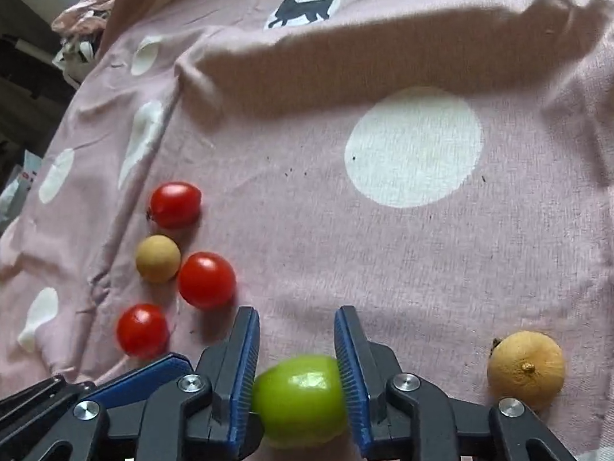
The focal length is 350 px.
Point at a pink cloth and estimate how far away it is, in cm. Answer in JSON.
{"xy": [473, 154], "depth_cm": 14.2}
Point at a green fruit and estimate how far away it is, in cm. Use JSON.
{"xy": [298, 400], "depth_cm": 9.8}
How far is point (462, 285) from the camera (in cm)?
12.3
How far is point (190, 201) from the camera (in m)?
0.195
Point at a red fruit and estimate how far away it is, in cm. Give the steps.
Position in the image: (205, 276)
Opposite edges: (206, 252), (206, 309)
Span in pixels = 309 - 252 = 57 px
Actual span ≈ 2.7 cm
Depth = focal length · actual span / span in pixels = 350 · 2.7 / 57 = 16.6 cm
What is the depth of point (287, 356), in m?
0.143
